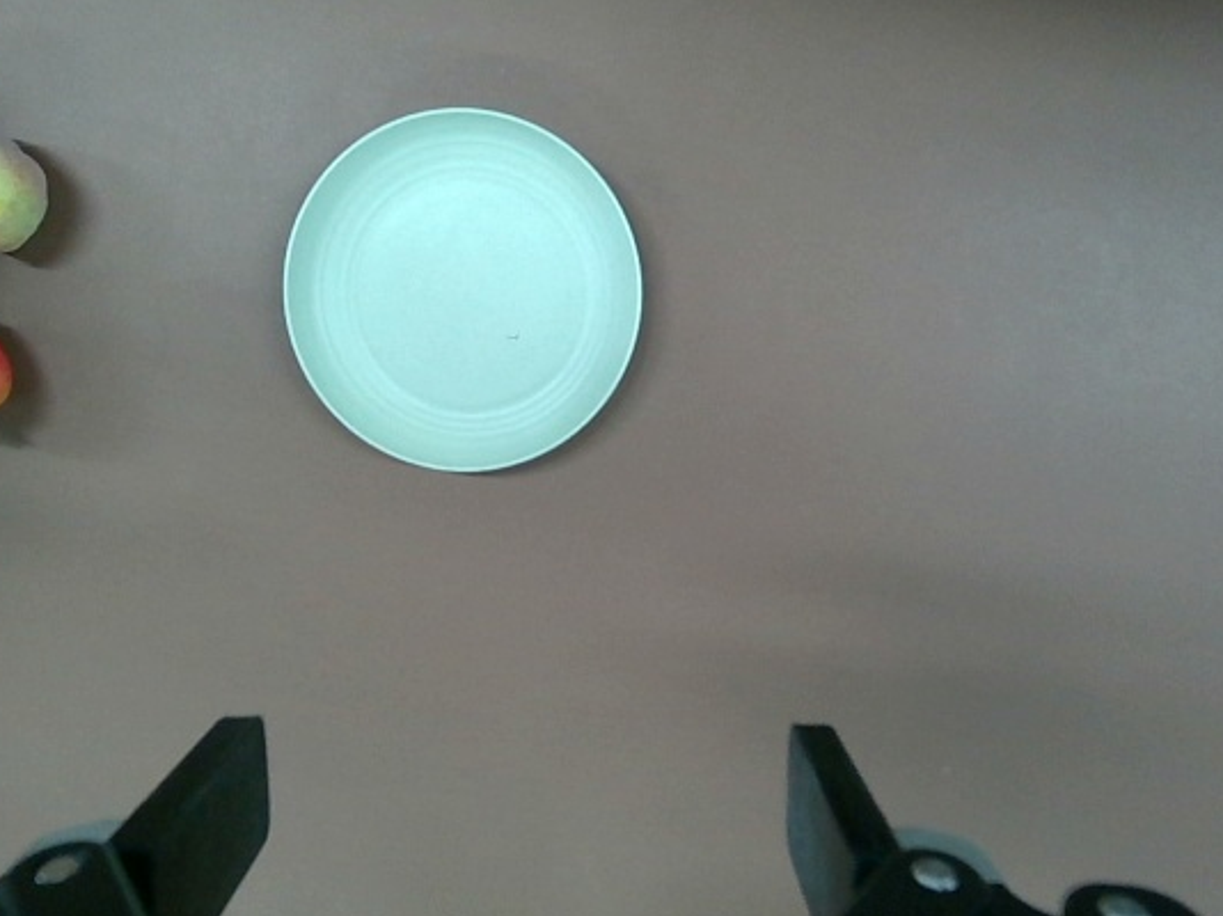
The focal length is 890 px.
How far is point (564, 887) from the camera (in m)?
0.63
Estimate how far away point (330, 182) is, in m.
0.56
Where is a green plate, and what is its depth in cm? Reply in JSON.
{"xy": [463, 262], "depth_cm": 57.4}
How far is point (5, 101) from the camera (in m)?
0.58
